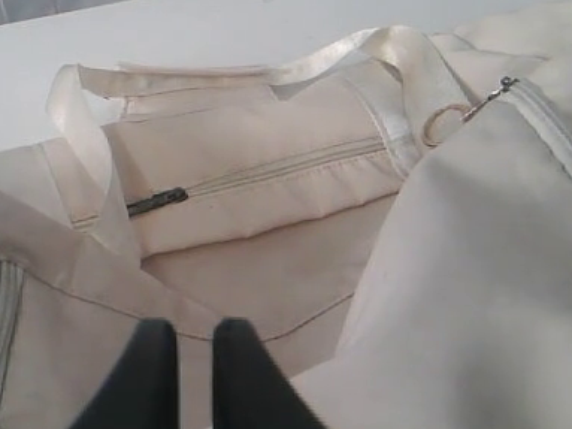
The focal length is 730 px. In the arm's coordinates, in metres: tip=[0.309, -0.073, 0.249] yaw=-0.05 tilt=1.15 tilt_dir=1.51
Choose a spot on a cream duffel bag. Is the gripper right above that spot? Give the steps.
Cream duffel bag: pixel (275, 171)
Where the gripper would land: below the picture
Error right in the picture ~ 0.063 m
Error up in the picture ~ 0.263 m
Picture right, in the arm's axes = (cos(yaw), sin(yaw)) = (cos(-0.05), sin(-0.05)) = (0.999, -0.050)
Picture up, in the arm's axes = (-sin(yaw), cos(yaw)) = (0.050, 0.999)
Move = error right * picture right + error up * picture up = 0.063 * (0.999, -0.050) + 0.263 * (0.050, 0.999) = (0.076, 0.260) m
Goal = tip + move = (0.309, -0.073) + (0.076, 0.260) = (0.385, 0.187) m
Length of the move = sqrt(0.076**2 + 0.260**2) = 0.271 m
Lined up (within 0.02 m)? 0.271 >= 0.02, so no
